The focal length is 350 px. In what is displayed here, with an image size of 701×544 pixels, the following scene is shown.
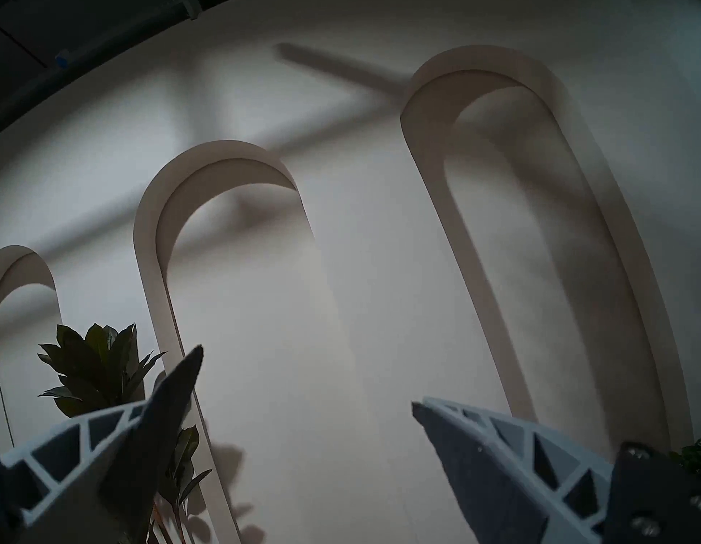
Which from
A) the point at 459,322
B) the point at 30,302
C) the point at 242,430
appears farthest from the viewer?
the point at 30,302

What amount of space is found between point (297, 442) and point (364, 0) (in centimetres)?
214.0

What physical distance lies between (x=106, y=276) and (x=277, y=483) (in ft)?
4.106

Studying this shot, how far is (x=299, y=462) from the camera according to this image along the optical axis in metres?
1.481

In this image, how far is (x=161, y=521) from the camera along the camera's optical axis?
1177 mm

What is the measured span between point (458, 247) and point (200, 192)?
1.281m

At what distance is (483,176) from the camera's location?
1.672 metres

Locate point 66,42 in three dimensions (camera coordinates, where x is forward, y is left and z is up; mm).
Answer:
(2795, 2748, 2366)

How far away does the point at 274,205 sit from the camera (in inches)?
66.47

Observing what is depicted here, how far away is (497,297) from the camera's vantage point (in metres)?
1.571

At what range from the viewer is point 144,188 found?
5.017 ft

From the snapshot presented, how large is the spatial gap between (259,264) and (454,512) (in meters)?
1.330

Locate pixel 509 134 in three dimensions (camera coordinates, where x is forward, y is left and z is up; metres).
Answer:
(1.704, -0.766, 0.658)

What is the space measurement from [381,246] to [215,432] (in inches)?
45.05

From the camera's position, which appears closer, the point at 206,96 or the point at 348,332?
the point at 348,332

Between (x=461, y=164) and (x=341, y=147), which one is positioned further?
(x=461, y=164)

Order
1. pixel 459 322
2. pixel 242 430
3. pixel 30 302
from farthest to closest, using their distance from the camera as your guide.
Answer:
pixel 30 302
pixel 242 430
pixel 459 322

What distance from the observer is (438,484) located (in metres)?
1.261

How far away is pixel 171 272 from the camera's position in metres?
1.658

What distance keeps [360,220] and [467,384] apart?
2.488ft

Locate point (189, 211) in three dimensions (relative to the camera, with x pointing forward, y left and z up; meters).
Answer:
(1.707, 0.806, 0.316)

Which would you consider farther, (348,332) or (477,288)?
(477,288)

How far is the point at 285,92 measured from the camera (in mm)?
1579
